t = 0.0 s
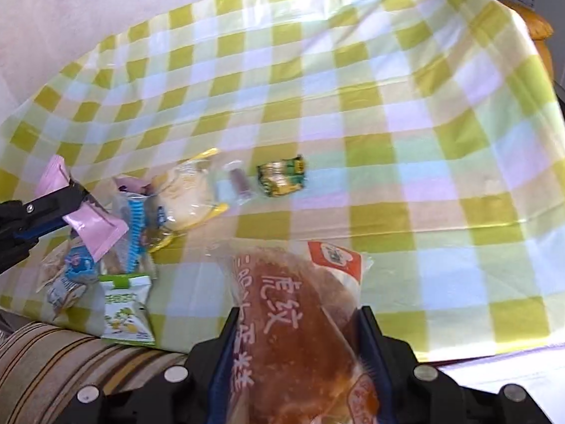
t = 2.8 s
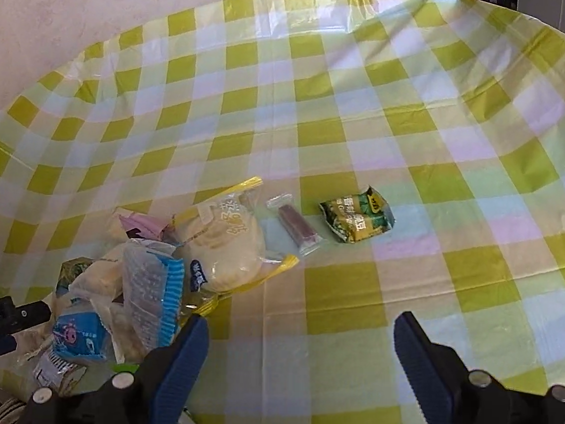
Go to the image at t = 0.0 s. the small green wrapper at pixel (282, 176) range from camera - 30.7cm
